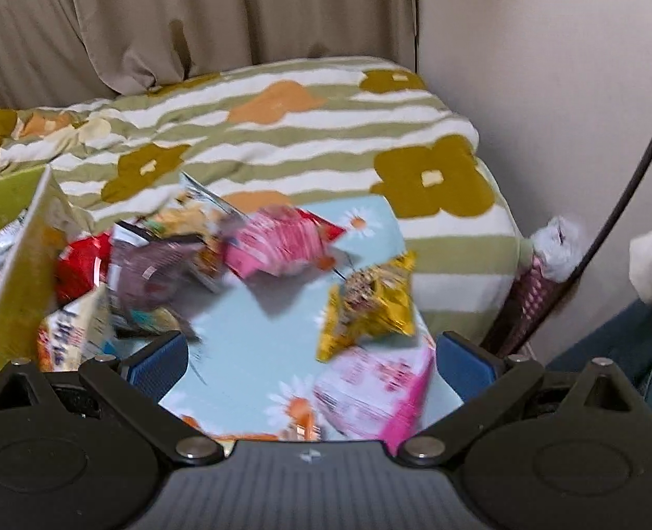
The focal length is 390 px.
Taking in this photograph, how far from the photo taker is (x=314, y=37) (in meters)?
1.317

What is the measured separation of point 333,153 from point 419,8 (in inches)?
33.75

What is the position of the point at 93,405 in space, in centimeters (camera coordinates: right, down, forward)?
(-5.5, 3.5, 7.7)

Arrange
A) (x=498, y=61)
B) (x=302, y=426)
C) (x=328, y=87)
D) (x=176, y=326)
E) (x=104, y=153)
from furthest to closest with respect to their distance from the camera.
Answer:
(x=328, y=87)
(x=104, y=153)
(x=498, y=61)
(x=176, y=326)
(x=302, y=426)

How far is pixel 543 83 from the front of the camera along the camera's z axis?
73.6 cm

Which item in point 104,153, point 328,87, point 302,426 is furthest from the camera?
point 328,87

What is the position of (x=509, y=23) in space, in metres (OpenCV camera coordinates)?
(0.481, -0.611, 0.773)

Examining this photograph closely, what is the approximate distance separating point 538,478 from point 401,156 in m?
0.866

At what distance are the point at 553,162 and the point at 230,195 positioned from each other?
0.759m

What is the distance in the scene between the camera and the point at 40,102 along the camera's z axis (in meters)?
1.233

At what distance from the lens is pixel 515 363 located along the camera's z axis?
0.089 m

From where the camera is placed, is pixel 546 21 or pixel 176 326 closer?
pixel 176 326

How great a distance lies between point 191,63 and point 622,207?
1444 millimetres

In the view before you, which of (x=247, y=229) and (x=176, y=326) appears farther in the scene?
(x=247, y=229)

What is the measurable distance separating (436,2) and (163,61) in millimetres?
1019

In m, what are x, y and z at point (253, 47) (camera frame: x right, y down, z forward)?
(-0.283, -0.866, 1.353)

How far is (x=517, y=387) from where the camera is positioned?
0.250 ft

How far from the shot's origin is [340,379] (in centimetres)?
30.1

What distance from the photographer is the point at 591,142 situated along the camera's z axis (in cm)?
64.2

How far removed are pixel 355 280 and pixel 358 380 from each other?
88mm

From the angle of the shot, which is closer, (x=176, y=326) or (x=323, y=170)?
(x=176, y=326)

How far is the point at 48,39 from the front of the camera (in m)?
1.037

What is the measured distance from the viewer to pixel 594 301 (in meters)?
0.731
